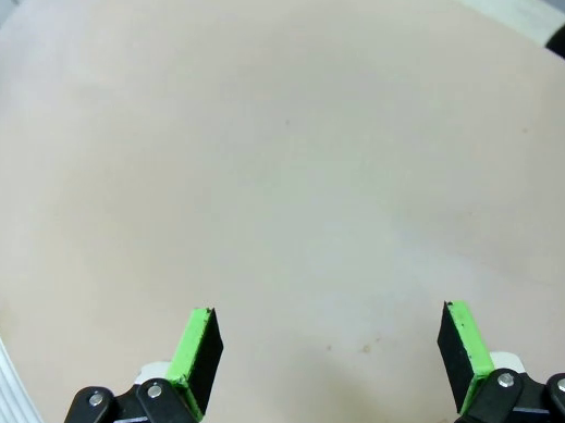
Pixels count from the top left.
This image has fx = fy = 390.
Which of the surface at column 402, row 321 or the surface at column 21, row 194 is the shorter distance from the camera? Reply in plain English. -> Of the surface at column 402, row 321 and the surface at column 21, row 194, the lower depth value goes to the surface at column 402, row 321.
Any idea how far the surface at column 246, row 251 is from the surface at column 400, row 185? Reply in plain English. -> The 3D distance between the surface at column 246, row 251 and the surface at column 400, row 185 comes to 5.1 inches.
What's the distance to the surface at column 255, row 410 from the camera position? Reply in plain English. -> Measured from the camera, the surface at column 255, row 410 is 10.7 inches away.
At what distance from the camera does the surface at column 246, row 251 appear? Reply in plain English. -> The surface at column 246, row 251 sits 12.3 inches from the camera.
